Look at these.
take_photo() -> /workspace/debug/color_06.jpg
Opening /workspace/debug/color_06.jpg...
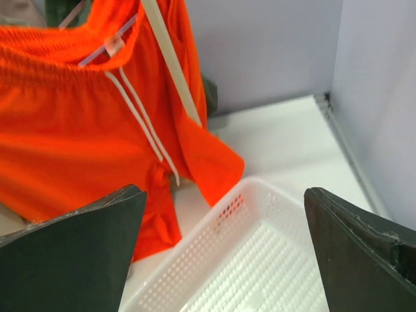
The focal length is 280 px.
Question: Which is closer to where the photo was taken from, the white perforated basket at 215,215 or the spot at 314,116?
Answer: The white perforated basket at 215,215.

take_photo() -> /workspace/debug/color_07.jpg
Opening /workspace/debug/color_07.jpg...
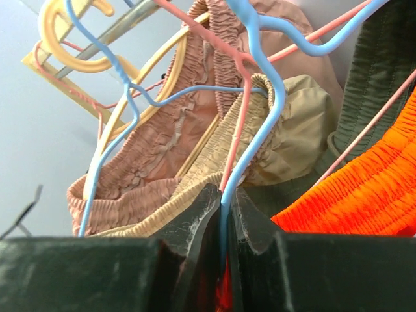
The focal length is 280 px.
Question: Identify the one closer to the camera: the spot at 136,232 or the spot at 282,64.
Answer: The spot at 136,232.

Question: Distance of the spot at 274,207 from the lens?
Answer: 307 mm.

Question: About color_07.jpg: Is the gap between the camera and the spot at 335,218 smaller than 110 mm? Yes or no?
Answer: No.

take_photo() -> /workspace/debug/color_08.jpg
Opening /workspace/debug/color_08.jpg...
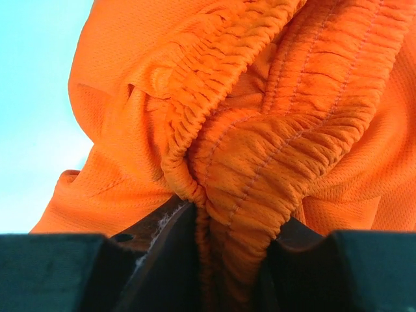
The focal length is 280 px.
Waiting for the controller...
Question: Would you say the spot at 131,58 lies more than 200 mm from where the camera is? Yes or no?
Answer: No.

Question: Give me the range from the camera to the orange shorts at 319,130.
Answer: 94 mm.

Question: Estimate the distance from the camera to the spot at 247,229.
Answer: 85 mm.

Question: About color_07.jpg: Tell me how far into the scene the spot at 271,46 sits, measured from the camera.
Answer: 295 mm.

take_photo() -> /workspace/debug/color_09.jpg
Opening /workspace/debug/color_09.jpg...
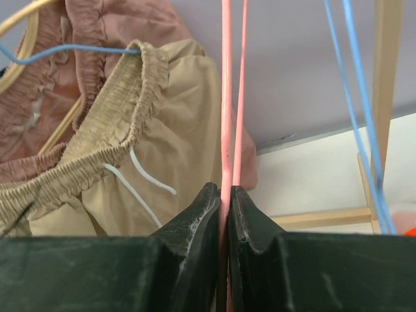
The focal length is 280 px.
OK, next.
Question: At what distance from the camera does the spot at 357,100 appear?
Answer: 577 mm.

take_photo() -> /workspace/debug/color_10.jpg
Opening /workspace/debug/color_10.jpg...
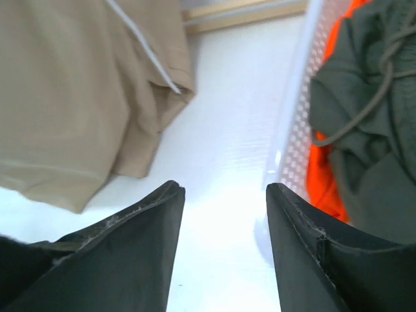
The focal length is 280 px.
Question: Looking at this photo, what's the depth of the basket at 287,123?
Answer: 246 mm.

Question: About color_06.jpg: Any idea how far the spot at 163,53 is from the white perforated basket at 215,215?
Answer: 284 mm.

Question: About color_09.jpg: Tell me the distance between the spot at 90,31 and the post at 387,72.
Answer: 320 mm.

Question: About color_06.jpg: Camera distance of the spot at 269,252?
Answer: 533 mm.

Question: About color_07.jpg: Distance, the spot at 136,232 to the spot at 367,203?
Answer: 164 mm.

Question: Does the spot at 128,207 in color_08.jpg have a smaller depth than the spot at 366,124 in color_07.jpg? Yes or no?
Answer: Yes.

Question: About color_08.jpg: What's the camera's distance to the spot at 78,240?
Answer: 34 mm.

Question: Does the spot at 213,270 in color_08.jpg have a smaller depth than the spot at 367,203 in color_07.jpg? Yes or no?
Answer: Yes.

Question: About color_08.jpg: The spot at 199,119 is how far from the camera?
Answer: 98 mm.

